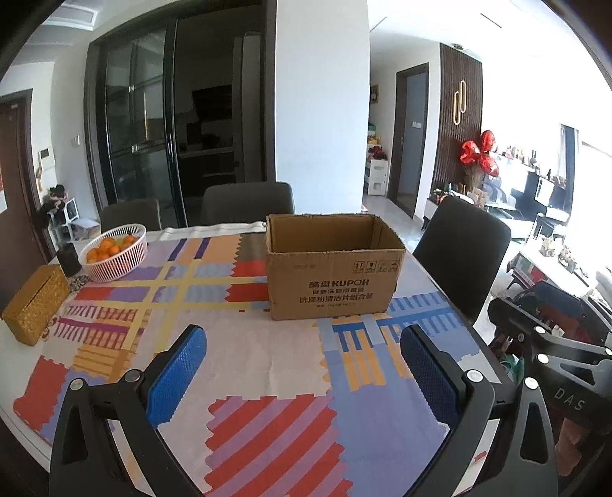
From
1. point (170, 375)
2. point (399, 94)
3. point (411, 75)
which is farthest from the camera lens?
point (399, 94)

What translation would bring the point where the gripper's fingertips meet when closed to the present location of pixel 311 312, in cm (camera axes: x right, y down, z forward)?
(1.6, 6.1, 29.7)

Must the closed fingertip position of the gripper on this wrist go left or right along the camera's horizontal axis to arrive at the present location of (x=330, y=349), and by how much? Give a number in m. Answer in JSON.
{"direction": "right", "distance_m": 0.047}

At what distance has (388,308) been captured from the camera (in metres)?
0.463

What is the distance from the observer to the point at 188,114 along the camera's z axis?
151.3cm

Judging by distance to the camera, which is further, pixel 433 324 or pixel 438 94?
pixel 438 94

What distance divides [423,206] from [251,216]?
2397 mm

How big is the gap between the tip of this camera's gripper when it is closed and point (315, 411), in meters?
0.236

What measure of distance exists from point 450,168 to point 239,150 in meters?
2.303

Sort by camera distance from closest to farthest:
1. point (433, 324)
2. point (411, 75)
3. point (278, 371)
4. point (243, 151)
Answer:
point (278, 371) < point (433, 324) < point (243, 151) < point (411, 75)

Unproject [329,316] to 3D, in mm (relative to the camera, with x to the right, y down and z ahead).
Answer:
(50, 108, 440)

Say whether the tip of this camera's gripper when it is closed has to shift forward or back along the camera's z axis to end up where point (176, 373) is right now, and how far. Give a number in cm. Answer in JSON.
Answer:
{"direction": "back", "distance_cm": 5.2}

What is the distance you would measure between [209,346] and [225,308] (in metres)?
0.098

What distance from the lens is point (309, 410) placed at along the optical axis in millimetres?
285

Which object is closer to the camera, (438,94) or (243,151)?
(243,151)

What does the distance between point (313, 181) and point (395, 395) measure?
4.684 feet

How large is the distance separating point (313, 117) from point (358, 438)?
1542 millimetres

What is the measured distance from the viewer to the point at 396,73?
2.535 metres

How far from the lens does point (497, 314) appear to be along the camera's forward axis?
20.4 centimetres

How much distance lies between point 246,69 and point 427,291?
170.6cm

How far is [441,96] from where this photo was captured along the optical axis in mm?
1752

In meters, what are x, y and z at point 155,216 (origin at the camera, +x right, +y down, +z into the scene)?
(-0.603, -0.180, 0.812)

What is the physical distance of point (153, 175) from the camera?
4.836 ft

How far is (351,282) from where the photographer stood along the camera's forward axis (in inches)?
15.51

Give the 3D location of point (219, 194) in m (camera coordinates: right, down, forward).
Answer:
(-0.339, -0.267, 0.888)

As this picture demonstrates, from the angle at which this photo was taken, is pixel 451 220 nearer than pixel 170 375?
No

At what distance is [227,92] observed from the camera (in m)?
1.455
